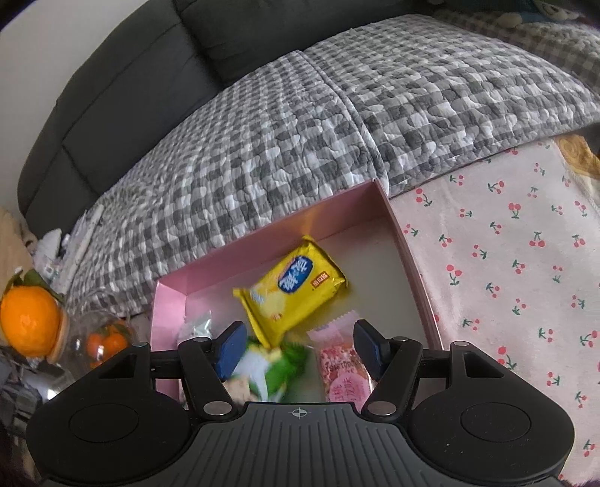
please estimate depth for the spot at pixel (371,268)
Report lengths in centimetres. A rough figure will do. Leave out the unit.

22

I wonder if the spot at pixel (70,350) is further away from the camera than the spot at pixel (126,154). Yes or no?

no

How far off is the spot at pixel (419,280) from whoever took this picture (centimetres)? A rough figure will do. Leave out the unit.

15

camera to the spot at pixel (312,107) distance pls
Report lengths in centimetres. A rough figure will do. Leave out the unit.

28

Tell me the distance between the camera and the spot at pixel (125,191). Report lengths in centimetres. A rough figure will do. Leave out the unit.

53

